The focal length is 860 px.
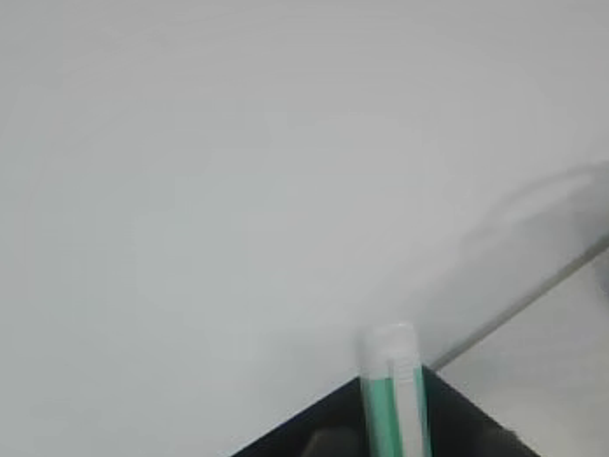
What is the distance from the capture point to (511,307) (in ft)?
1.217

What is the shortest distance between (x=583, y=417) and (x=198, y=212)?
0.211m

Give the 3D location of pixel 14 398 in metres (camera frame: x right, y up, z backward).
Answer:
(-0.111, -0.066, -0.346)

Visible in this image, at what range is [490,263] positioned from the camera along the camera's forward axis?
393mm

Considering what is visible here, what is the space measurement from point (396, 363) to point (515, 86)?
0.357 meters

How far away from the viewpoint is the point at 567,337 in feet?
1.160

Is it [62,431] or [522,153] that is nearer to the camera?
[62,431]

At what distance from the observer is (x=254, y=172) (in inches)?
18.06

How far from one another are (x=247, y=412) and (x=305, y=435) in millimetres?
137

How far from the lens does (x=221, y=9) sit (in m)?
0.613

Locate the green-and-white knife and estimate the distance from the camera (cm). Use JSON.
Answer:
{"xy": [399, 454], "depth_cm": 20.4}

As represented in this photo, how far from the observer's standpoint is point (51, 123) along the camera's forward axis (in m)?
0.505

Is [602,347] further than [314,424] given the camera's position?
Yes

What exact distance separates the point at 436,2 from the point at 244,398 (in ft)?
1.234

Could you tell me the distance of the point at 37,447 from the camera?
0.327m

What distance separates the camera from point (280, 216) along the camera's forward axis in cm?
42.9

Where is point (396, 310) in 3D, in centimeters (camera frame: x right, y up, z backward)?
(4.0, -3.6, -37.2)

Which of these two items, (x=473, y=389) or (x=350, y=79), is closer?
(x=473, y=389)
